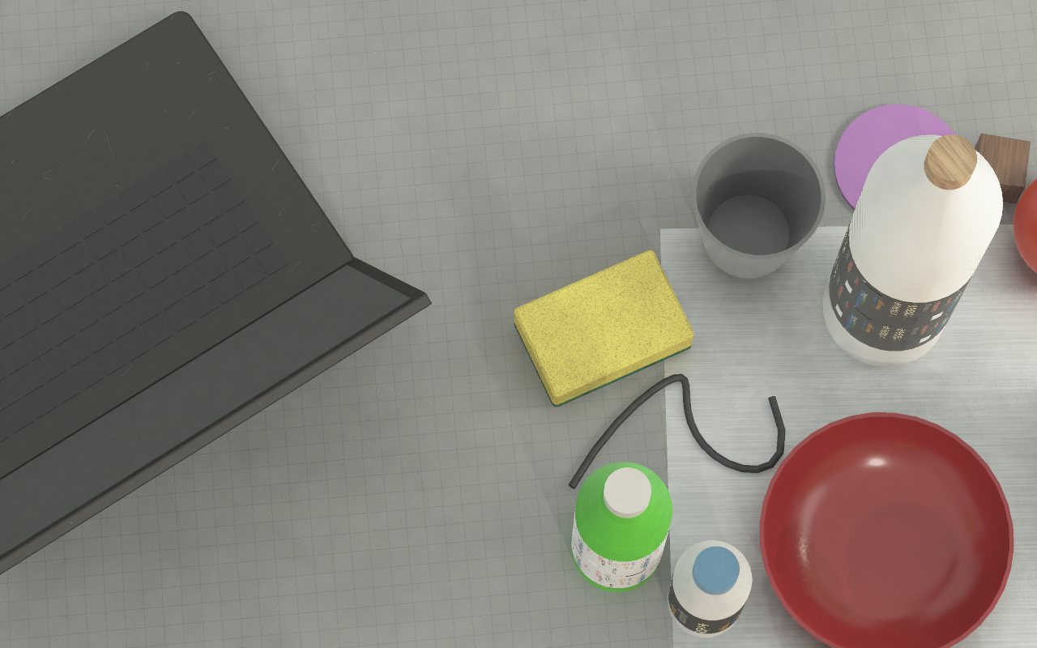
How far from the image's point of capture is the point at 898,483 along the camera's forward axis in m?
1.953

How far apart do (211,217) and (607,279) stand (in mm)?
285

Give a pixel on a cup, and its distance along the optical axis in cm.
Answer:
[757,202], 201.2 cm

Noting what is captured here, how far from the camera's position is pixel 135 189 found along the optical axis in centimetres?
200.3

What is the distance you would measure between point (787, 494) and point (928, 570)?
111 mm

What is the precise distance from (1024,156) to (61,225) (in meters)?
0.685

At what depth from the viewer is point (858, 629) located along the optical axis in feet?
6.286

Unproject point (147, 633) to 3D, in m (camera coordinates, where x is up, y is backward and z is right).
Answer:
(-0.212, -1.925, -0.255)

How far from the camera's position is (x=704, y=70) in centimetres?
204.5

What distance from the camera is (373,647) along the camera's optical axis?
1.923 m

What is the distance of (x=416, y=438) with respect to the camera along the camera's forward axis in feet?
6.448

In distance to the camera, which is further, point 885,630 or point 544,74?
point 544,74

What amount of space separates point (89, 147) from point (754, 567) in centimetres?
56.0

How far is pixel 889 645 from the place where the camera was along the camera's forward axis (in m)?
1.905

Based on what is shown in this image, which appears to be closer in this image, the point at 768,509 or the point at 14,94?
the point at 768,509

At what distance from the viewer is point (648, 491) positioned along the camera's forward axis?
177.8 cm

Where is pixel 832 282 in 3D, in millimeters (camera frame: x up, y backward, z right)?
(29, -1937, 216)
